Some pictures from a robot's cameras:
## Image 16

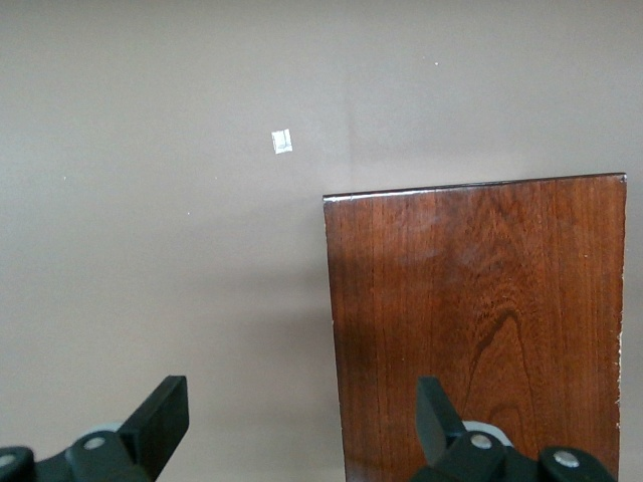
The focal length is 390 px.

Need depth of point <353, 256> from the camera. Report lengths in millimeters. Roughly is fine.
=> roughly 340mm
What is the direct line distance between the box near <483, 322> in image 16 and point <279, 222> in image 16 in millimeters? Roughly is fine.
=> roughly 305mm
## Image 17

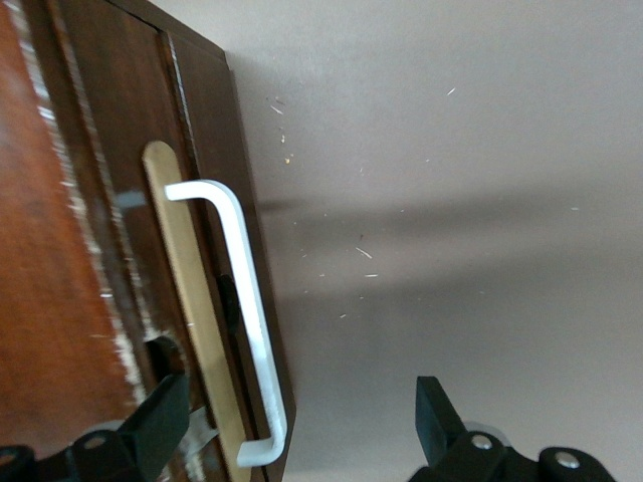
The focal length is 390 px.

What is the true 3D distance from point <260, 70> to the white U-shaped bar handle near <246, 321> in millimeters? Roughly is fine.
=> roughly 214mm
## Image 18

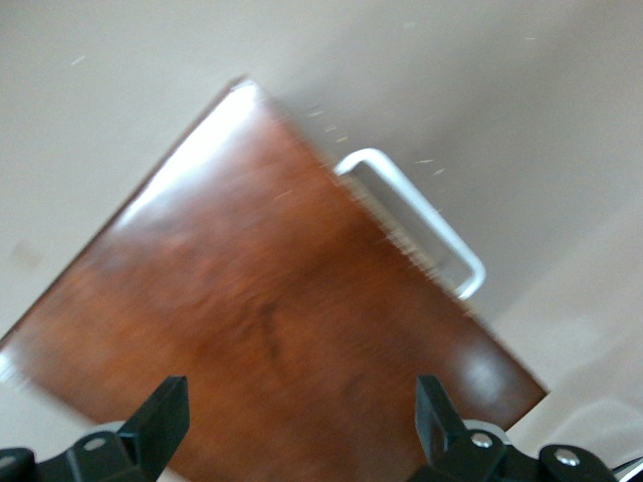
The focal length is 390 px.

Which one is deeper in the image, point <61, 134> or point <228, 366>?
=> point <61, 134>
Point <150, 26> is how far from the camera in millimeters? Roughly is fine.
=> roughly 403mm
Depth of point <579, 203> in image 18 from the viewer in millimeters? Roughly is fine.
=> roughly 508mm
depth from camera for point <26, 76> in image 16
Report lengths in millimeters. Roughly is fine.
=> roughly 530mm
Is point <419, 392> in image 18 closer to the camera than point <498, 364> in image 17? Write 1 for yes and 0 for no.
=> 1
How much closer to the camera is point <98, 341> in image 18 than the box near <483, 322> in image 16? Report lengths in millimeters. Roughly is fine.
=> 77mm
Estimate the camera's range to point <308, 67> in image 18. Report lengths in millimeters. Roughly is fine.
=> roughly 430mm
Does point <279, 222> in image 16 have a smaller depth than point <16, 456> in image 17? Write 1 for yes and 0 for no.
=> 0
